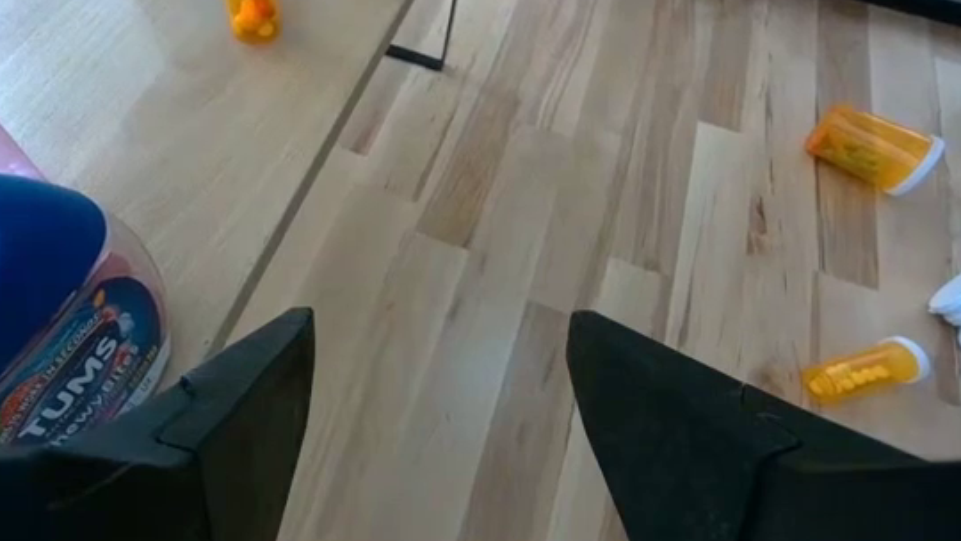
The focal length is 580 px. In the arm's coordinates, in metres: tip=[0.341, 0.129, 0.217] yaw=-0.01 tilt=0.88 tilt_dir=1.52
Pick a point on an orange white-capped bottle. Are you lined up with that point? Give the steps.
Orange white-capped bottle: pixel (888, 365)
Where the gripper would land, going straight down: (404, 490)
Error right in the image ≈ 0.282 m
Error up in the image ≈ 0.064 m
Image right, in the arm's axes = (cos(yaw), sin(yaw)) = (cos(-0.01), sin(-0.01)) = (1.000, -0.010)
Image up, in the arm's axes = (-sin(yaw), cos(yaw)) = (0.010, 1.000)
Move = error right × image right + error up × image up = 0.282 × (1.000, -0.010) + 0.064 × (0.010, 1.000) = (0.283, 0.061) m
New position = tip + move = (0.341, 0.129) + (0.283, 0.061) = (0.624, 0.190) m
Length of the move = √(0.283² + 0.061²) = 0.289 m
Lined up (within 0.02 m)? 0.289 ≥ 0.02, so no
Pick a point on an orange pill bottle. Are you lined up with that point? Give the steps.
Orange pill bottle: pixel (888, 153)
Where the gripper would land, going straight down: (404, 490)
Error right in the image ≈ 0.337 m
Error up in the image ≈ 0.210 m
Image right, in the arm's axes = (cos(yaw), sin(yaw)) = (cos(-0.01), sin(-0.01)) = (1.000, -0.010)
Image up, in the arm's axes = (-sin(yaw), cos(yaw)) = (0.010, 1.000)
Move = error right × image right + error up × image up = 0.337 × (1.000, -0.010) + 0.210 × (0.010, 1.000) = (0.339, 0.207) m
New position = tip + move = (0.341, 0.129) + (0.339, 0.207) = (0.680, 0.336) m
Length of the move = √(0.339² + 0.207²) = 0.397 m
Lined up (within 0.02 m)? 0.397 ≥ 0.02, so no
